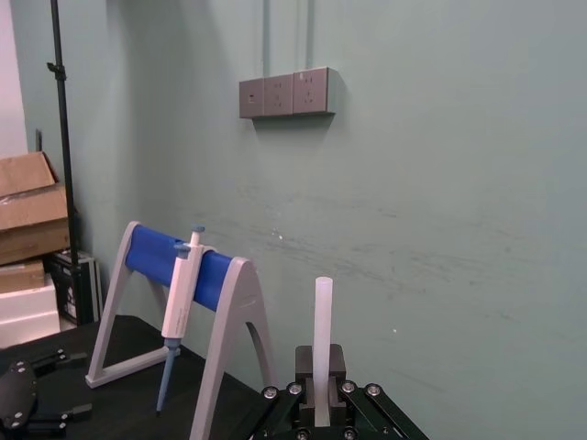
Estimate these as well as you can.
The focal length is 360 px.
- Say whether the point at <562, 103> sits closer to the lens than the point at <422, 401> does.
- Yes
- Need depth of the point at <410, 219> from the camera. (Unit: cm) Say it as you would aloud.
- Sixty-seven centimetres
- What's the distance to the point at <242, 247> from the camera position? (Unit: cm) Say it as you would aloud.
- Ninety-eight centimetres
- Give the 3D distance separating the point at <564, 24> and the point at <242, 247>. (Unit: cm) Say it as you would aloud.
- Seventy-nine centimetres
